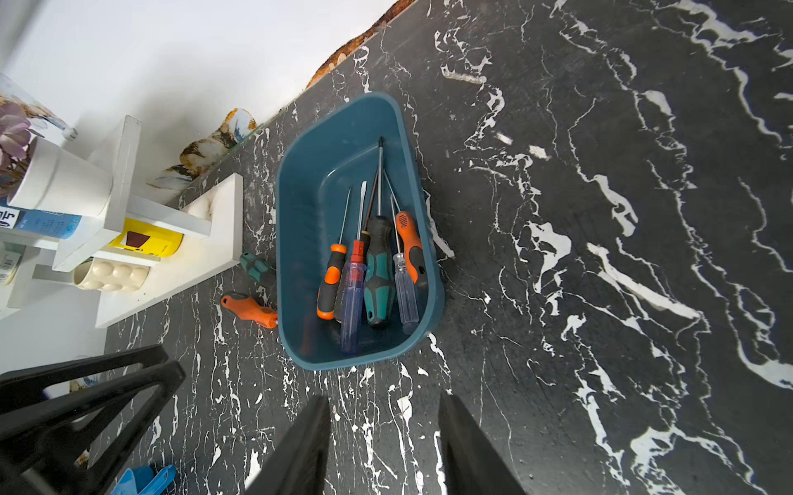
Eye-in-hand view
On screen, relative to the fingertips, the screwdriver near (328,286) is higher.
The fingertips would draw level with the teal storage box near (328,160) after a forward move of 30.2 centimetres.
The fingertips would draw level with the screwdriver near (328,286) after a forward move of 19.4 centimetres.
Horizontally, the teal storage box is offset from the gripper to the left.
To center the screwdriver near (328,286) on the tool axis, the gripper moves 6.3 centimetres to the left and 8.1 centimetres down.
